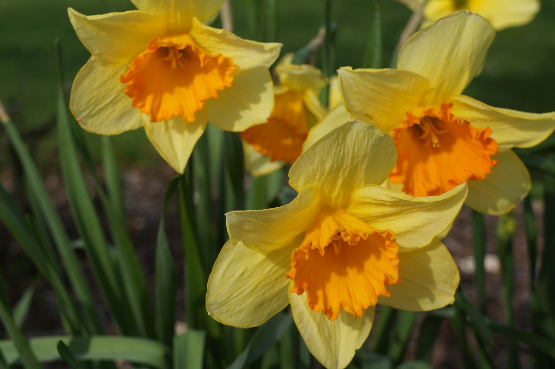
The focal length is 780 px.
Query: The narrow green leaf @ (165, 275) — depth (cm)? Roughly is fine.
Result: Looks like 30 centimeters.
